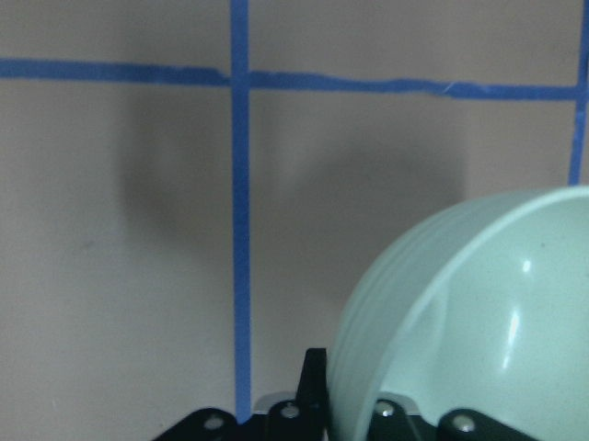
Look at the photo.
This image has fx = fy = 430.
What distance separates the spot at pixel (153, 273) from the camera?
245 millimetres
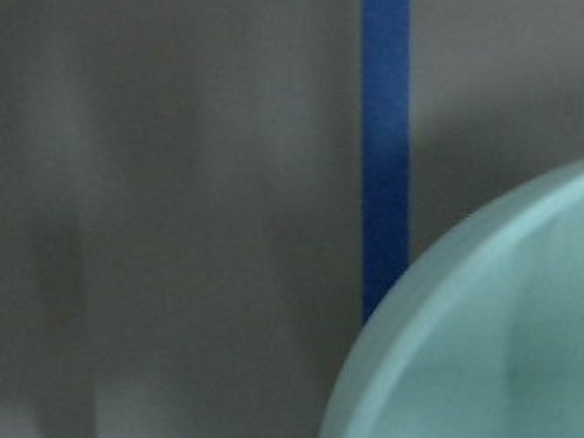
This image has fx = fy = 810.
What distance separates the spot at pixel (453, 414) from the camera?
170 millimetres
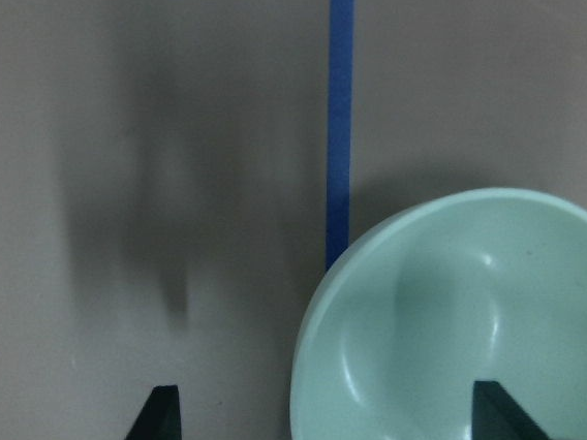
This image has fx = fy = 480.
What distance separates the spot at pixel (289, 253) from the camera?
203 millimetres
